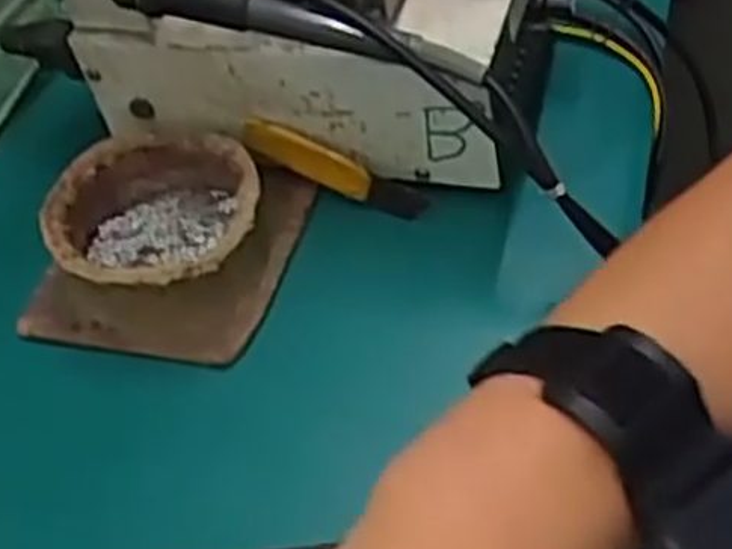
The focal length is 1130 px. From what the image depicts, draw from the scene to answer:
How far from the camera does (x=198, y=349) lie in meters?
0.448

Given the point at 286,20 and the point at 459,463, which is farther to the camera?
the point at 286,20

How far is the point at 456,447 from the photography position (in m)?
0.322

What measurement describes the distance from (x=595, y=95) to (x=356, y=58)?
0.418 feet

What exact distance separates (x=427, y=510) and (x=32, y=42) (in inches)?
12.34

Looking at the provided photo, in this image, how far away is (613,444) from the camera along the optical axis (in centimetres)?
30.6

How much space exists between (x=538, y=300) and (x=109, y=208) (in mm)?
189

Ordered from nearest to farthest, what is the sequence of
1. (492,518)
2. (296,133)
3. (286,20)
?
(492,518), (286,20), (296,133)

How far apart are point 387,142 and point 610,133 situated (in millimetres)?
99

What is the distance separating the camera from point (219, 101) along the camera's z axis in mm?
484

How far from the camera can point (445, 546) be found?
0.297m

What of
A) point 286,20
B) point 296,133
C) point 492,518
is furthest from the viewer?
point 296,133

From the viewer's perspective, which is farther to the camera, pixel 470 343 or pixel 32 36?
pixel 32 36

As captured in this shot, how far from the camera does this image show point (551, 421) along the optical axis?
12.35 inches

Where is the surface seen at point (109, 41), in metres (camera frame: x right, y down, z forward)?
(-0.104, -0.096, 0.480)

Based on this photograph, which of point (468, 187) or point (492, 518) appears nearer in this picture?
point (492, 518)

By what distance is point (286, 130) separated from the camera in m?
0.483

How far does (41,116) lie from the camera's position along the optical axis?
1.815ft

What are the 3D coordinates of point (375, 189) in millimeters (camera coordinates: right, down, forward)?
(4, -36, 481)

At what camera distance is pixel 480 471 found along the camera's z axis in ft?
1.020

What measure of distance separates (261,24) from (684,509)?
245 millimetres

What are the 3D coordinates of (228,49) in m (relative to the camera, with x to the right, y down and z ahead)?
(-0.054, -0.090, 0.463)

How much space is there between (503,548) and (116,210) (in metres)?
0.274
